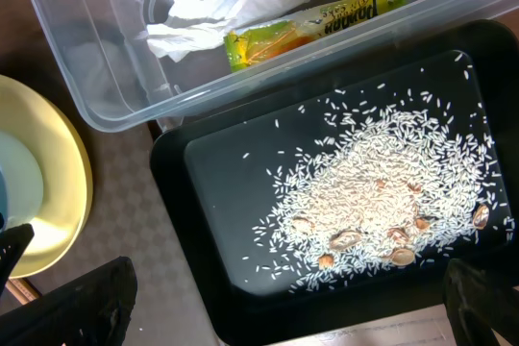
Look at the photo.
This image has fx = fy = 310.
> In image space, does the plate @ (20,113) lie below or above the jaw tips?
above
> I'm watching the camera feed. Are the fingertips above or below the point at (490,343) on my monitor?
above
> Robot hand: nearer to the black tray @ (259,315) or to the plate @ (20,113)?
the black tray
